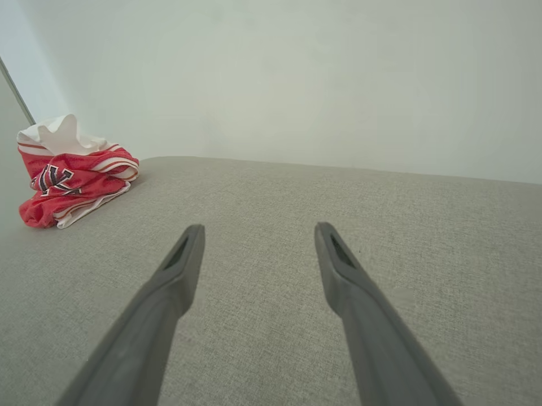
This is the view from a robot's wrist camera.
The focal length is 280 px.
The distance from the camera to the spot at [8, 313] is 10.4 inches.
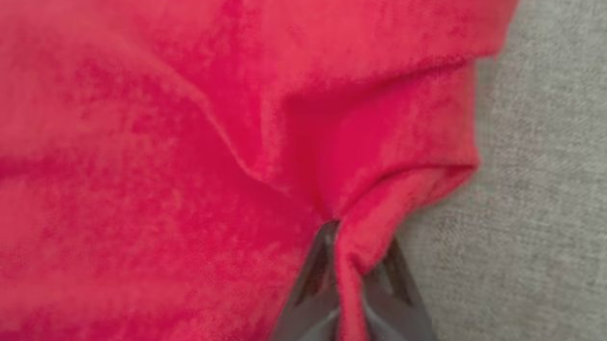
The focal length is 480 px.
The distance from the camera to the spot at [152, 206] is 4.2 inches.
